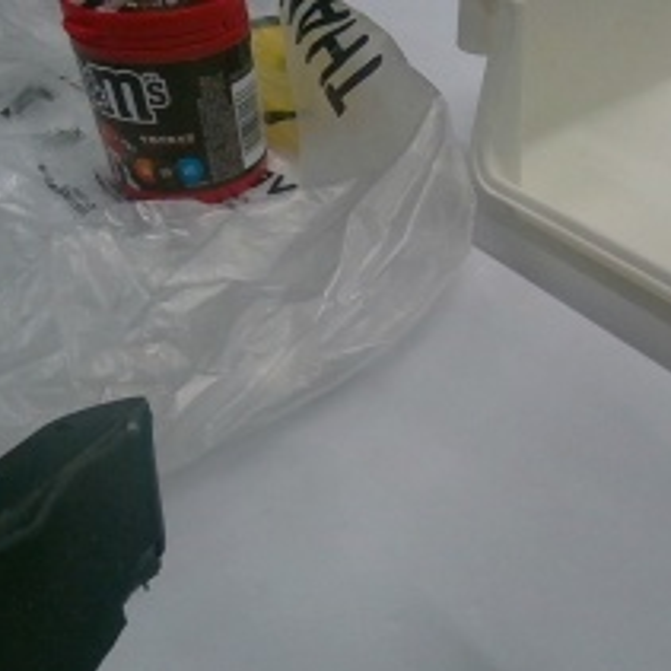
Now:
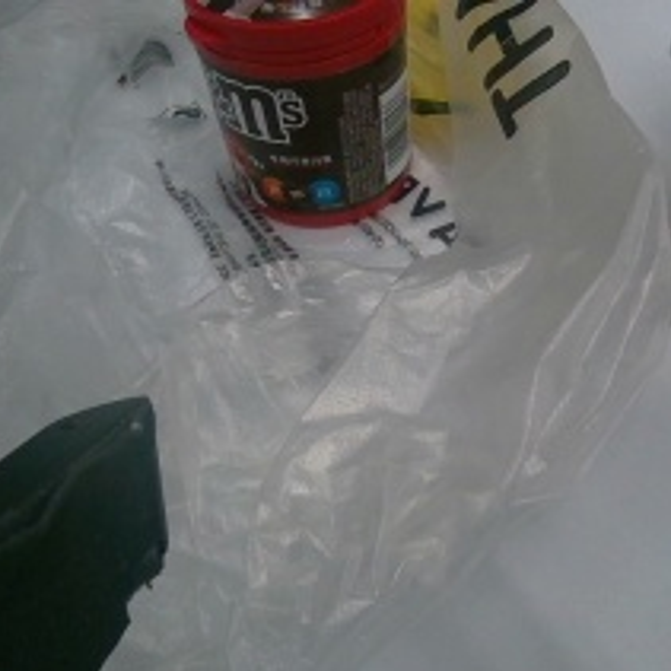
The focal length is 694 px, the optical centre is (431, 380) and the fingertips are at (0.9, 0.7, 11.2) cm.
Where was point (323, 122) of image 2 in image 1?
[184, 103]
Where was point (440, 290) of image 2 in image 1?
[282, 204]
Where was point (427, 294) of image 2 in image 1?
[272, 207]
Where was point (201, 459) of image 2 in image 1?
[78, 325]
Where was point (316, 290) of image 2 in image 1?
[181, 223]
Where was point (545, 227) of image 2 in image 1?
[367, 166]
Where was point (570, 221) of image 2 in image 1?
[385, 157]
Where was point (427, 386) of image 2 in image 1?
[271, 262]
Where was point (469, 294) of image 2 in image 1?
[305, 206]
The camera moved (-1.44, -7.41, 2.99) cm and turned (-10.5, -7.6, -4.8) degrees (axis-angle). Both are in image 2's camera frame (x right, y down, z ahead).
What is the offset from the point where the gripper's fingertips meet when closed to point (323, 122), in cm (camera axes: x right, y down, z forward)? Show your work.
Same point in image 1: (184, 103)
Lens distortion: small
Without the rotation = (184, 103) rotated by (10.5, 7.6, 4.8) degrees = (296, -62)
Shift in y = -62 - 122 = -184 px
Pixels from centre = -62 - 380 = -442 px
Depth = (focal length * move down - pixels from centre * move ahead) / shift = (694 * (-7.41) - (-442) * 2.99) / (-184) = (-5142.54 - (-1321.58)) / (-184) = -3820.96 / (-184) = 20.8 cm
Right of the camera = (x - centre x) * depth / focal length = (323 - 431) * 20.8 / 694 = -3.2 cm
Down from the camera = (y - centre y) * depth / focal length = (122 - 380) * 20.8 / 694 = -7.7 cm
From the fingertips = (right, down, depth) - fingertips = (-3.2, -7.7, 20.8) - (0.9, 0.7, 11.2) = (-4.1, -8.4, 9.6) cm
Would the fingertips close on that exact spot? no
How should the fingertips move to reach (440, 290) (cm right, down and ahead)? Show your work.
Same point in image 1: (282, 204)
Lens distortion: small
Without the rotation = (282, 204) rotated by (10.5, 7.6, 4.8) degrees = (391, 56)
Shift in y = 56 - 290 = -234 px
Pixels from centre = 56 - 380 = -324 px
Depth = (focal length * move down - pixels from centre * move ahead) / shift = (694 * (-7.41) - (-324) * 2.99) / (-234) = (-5142.54 - (-968.76)) / (-234) = -4173.78 / (-234) = 17.8 cm
Right of the camera = (x - centre x) * depth / focal length = (440 - 431) * 17.8 / 694 = 0.2 cm
Down from the camera = (y - centre y) * depth / focal length = (290 - 380) * 17.8 / 694 = -2.3 cm
From the fingertips = (right, down, depth) - fingertips = (0.2, -2.3, 17.8) - (0.9, 0.7, 11.2) = (-0.7, -3.0, 6.6) cm
Would the fingertips close on that exact spot? no
